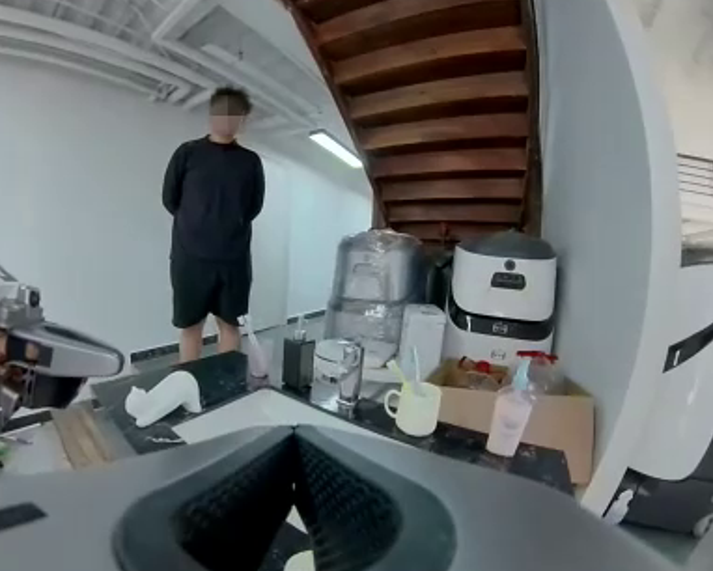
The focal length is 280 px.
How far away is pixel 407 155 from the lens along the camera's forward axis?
2184mm

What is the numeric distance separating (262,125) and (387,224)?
1.714 m

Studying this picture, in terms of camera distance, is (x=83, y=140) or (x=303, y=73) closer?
(x=83, y=140)

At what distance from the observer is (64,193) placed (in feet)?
4.077

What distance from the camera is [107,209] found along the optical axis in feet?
5.075

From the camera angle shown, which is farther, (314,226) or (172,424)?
(314,226)

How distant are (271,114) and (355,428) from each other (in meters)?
3.037

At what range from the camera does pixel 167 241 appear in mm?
2042

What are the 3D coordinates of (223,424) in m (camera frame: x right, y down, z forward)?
(-0.275, 0.300, 0.516)

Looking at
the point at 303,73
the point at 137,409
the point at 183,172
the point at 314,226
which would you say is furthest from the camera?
the point at 314,226

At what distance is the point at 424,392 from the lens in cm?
57.8

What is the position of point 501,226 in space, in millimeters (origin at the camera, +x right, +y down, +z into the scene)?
(1279, -510, 2413)

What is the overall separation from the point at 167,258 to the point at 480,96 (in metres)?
2.603

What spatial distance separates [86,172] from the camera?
1365 mm

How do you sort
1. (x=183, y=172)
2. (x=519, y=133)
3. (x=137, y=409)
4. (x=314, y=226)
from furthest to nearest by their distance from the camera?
(x=314, y=226)
(x=519, y=133)
(x=183, y=172)
(x=137, y=409)

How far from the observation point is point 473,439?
0.556 meters

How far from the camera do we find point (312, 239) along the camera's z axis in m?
3.997

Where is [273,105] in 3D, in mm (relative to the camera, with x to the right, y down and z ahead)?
(-724, -1718, 2331)

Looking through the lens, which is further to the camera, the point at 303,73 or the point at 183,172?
the point at 303,73

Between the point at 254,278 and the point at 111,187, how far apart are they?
5.779 ft

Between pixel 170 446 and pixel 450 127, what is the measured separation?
222.1cm

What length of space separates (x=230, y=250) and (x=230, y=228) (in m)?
0.123

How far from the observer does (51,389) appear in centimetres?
16.7
